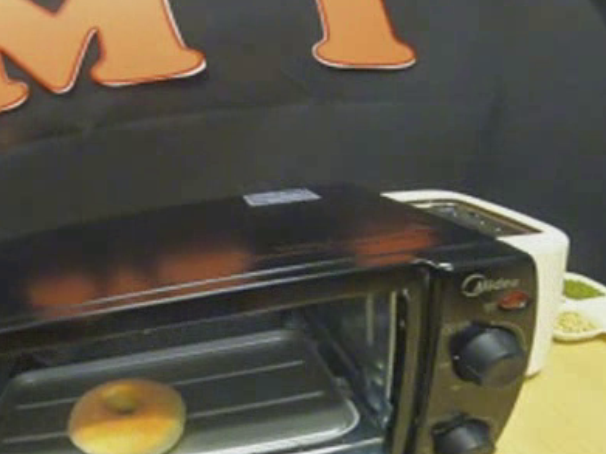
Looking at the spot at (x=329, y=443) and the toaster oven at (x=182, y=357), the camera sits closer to the spot at (x=329, y=443).
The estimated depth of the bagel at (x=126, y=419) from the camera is 9.7 inches.
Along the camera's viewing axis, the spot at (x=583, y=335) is 18.8 inches out.
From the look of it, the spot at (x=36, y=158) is 29.8 inches from the camera.
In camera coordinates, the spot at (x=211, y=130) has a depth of 31.8 inches.
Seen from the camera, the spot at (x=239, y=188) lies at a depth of 33.1 inches.
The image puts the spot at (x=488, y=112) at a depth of 34.9 inches.
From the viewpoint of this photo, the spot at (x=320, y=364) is 13.4 inches away.
